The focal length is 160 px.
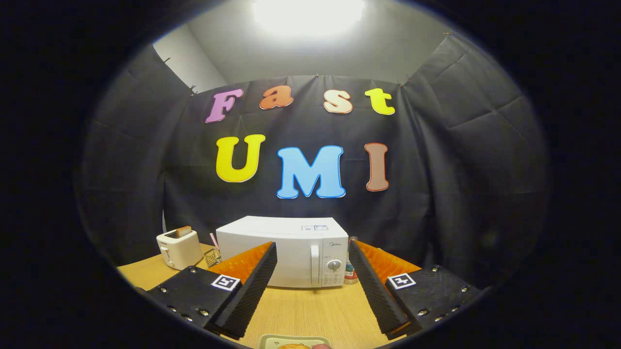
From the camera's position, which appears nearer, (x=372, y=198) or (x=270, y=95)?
(x=372, y=198)

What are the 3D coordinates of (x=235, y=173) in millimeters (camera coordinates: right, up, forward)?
(-446, 49, 815)

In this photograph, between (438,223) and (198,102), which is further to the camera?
(198,102)

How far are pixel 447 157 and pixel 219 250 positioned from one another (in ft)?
3.416

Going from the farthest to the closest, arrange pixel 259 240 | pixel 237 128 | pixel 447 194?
pixel 237 128
pixel 447 194
pixel 259 240

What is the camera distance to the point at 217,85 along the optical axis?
1551 millimetres

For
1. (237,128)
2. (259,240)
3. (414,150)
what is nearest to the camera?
(259,240)

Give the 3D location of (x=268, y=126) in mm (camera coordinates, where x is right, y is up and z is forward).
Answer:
(-275, 371, 863)

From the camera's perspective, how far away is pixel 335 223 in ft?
1.811

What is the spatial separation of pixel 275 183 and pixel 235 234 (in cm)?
45.4

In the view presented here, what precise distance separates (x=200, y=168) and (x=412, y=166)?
4.070 ft

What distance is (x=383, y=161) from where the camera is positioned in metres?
0.796

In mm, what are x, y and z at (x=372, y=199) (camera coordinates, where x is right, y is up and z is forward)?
(300, -113, 781)

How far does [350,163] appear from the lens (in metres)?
0.804

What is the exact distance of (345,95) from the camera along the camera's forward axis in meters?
0.875

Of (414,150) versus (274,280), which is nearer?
(274,280)

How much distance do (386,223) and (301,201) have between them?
1.550 ft

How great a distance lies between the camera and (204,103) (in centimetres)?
87.2

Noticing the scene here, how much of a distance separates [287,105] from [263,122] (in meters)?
0.198

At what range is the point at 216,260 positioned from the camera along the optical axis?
46.4cm

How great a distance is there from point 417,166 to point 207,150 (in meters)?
1.241

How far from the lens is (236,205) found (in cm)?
79.1

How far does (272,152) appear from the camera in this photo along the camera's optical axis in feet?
2.739
